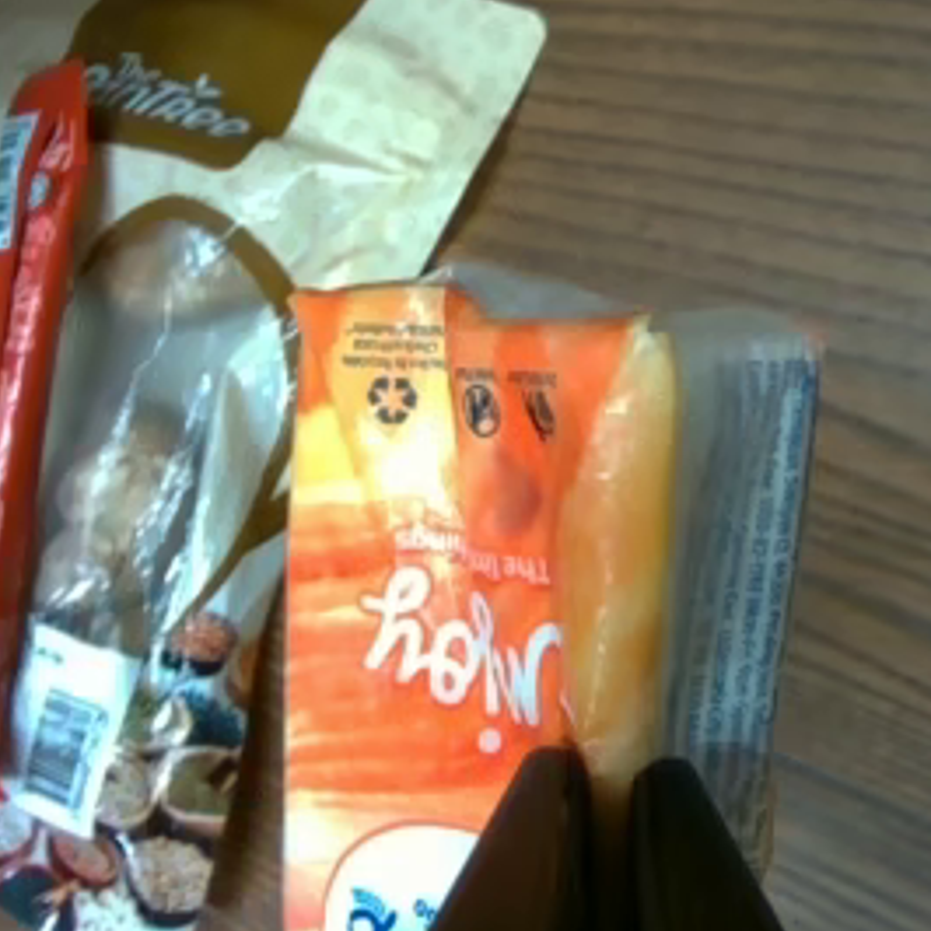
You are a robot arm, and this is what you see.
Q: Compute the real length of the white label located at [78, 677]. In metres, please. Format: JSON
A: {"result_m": 0.038}
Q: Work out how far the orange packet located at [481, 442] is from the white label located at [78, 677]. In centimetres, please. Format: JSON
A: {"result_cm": 17.2}
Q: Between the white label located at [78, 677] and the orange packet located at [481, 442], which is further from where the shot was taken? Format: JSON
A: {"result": "white label"}
